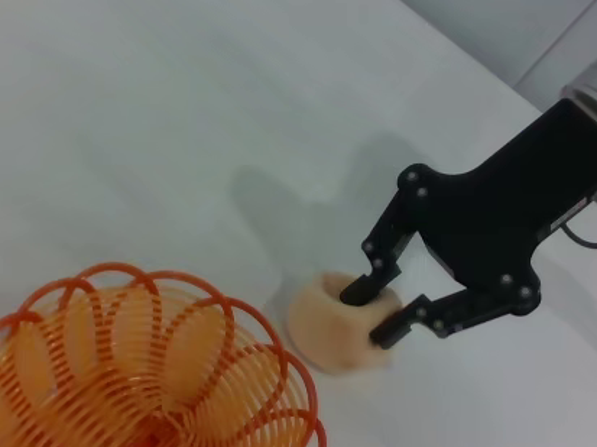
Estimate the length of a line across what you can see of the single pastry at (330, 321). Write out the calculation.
Physical size ≈ 4.5 cm
Edge pixels: (288, 311), (371, 331)
Size in pixels = √((371 - 288)² + (331 - 311)²) = 85 px
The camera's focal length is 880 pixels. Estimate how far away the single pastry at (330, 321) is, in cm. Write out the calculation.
Distance = focal length × physical size / size in pixels = 880 × 4.5 / 85 = 46.6 cm
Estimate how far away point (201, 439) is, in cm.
36.8
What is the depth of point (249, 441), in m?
0.367
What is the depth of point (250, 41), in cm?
66.5
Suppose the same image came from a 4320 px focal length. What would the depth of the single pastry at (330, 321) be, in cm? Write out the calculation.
Distance = focal length × physical size / size in pixels = 4320 × 4.5 / 85 = 228.7 cm
